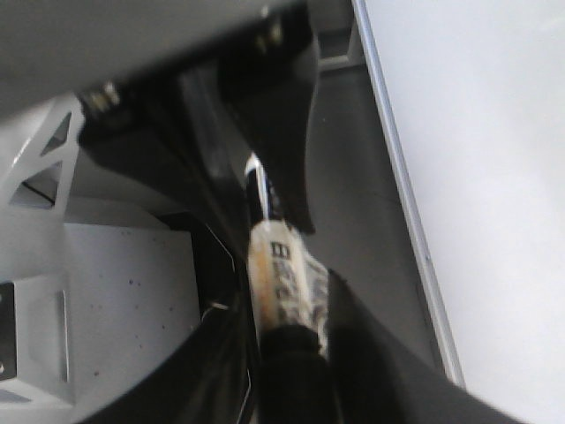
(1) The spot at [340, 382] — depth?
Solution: It's about 9.6 centimetres away.
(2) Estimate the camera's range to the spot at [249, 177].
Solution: Around 16.2 centimetres.
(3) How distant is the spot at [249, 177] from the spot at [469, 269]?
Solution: Around 29.0 centimetres.
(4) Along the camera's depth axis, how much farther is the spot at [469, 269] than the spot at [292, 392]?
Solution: The spot at [469, 269] is 29.1 centimetres farther back.
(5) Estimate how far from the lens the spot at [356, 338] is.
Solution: The depth is 8.5 centimetres.
